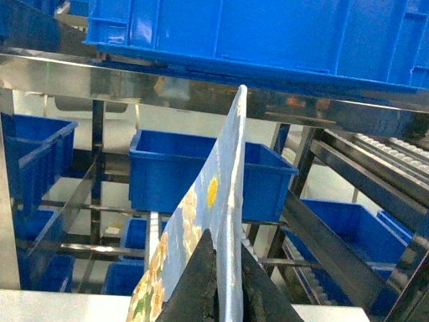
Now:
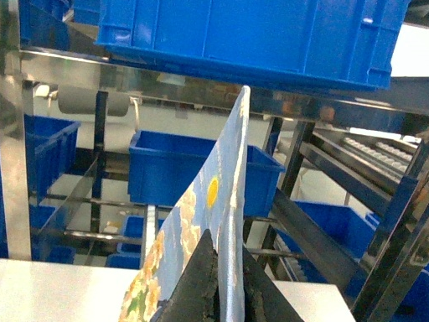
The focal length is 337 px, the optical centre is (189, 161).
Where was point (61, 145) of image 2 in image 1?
[56, 149]
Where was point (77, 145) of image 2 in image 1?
[74, 146]
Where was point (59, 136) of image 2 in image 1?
[54, 139]
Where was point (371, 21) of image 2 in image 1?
[417, 9]
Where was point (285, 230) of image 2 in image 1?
[296, 234]
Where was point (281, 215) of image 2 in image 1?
[292, 219]
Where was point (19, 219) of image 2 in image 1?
[3, 245]
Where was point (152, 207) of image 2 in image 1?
[155, 214]
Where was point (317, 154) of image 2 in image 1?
[329, 152]
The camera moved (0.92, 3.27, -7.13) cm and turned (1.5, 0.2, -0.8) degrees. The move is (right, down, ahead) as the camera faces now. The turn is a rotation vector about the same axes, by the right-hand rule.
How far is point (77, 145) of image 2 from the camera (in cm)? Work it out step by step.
In image 1: (74, 146)
Lens distortion: small
Corrected for the turn = (74, 146) rotated by (-1.5, -0.2, 0.8) degrees = (73, 153)
Disparity in y = 153 - 145 = 8 px, too small to triangulate
Estimated depth ≈ 126.3 cm
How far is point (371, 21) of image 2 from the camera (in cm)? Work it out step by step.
In image 1: (417, 9)
Lens distortion: small
Corrected for the turn = (417, 9) rotated by (-1.5, -0.2, 0.8) degrees = (415, 23)
Disparity in x = 415 - 371 = 44 px
Pixels from centre = 415 - 189 = 226 px
Depth = (focal length * move right - pixels from centre * move ahead) / disparity = (337 * 0.92 - 226 * (-7.13)) / 44 = (310.04 - (-1611.38)) / 44 = 1921.42 / 44 = 43.7 cm
